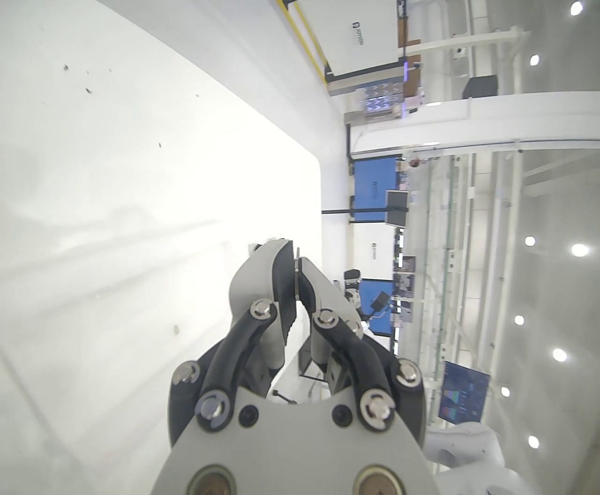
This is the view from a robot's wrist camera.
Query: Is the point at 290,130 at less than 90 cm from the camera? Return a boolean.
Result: false
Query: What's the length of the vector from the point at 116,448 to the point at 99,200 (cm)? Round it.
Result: 24 cm or so.
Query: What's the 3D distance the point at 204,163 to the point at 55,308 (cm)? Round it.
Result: Somewhere around 23 cm.
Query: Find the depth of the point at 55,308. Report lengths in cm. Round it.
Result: 16 cm, roughly.
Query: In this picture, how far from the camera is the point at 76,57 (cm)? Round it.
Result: That's 16 cm.
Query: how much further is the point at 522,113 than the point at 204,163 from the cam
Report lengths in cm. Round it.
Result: Around 283 cm deeper.
